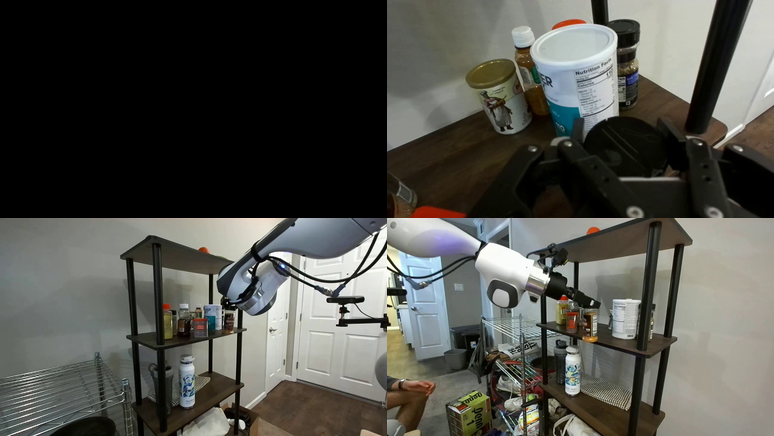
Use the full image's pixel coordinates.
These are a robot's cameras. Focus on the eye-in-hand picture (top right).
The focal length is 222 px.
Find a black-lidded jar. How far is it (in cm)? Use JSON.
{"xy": [624, 151], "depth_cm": 14.4}
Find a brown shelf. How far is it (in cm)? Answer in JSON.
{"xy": [463, 157], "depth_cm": 33.9}
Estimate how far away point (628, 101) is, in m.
0.355
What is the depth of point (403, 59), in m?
0.410
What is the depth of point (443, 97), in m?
0.483
